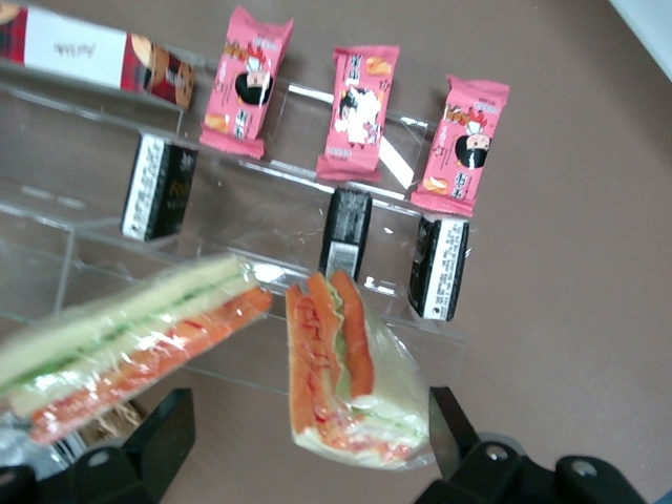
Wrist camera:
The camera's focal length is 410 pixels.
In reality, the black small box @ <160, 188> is 1.8 inches wide.
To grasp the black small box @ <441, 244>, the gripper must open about 1.5 inches.
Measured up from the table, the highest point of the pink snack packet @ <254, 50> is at 2.7 inches.
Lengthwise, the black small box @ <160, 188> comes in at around 2.8 inches.
